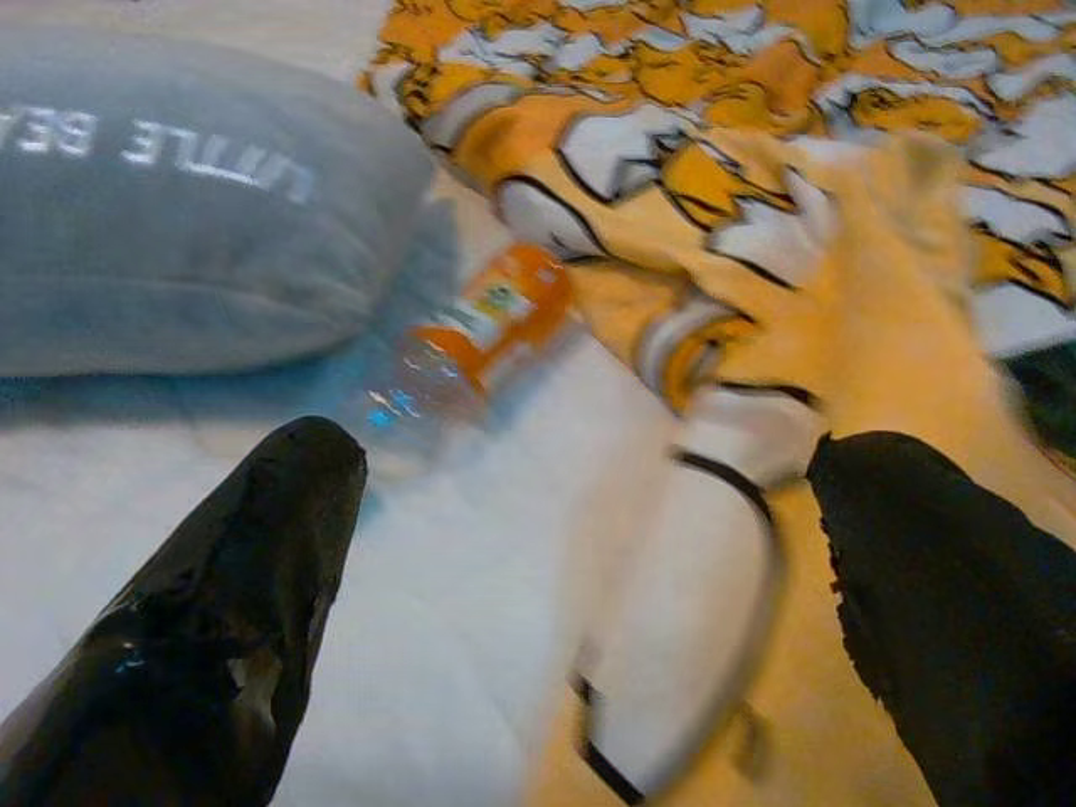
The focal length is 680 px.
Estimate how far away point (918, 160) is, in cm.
32.8
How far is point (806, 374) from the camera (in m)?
0.26
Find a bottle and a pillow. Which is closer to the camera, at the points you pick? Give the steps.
Bottle: at (510, 311), depth ≈ 34.6 cm
Pillow: at (210, 205), depth ≈ 27.7 cm
Compare the depths: 27.7 < 34.6
Answer: pillow
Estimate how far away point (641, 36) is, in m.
0.78
